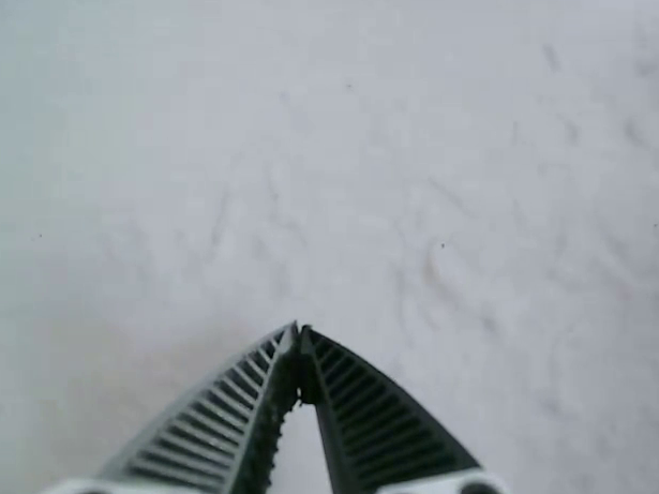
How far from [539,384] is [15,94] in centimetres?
28.2

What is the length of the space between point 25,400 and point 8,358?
2.0cm

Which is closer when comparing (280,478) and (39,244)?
(280,478)

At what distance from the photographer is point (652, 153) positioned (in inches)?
6.85

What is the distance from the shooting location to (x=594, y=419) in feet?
0.47

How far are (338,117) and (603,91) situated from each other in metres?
0.10

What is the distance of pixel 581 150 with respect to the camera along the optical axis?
0.18 m

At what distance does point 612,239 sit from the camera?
16.4cm

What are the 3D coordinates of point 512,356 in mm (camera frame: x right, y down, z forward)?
(58, 35, 155)

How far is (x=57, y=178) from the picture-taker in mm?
225

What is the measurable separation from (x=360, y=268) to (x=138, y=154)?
0.12 metres

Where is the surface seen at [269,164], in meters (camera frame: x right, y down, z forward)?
(-0.026, -0.035, 0.207)

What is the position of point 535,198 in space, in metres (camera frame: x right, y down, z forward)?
(0.074, -0.017, 0.176)

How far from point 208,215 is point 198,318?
4.4 cm

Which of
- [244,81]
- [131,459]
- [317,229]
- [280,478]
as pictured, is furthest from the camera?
[244,81]

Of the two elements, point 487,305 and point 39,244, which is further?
point 39,244

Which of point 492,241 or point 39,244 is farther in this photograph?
point 39,244

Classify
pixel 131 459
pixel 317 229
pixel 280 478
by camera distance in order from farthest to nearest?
pixel 317 229 → pixel 280 478 → pixel 131 459

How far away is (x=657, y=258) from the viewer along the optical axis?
15.9cm

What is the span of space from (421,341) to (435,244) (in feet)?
0.12

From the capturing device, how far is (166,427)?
89mm

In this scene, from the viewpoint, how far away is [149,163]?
0.718 feet

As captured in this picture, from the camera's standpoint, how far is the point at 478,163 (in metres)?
0.19
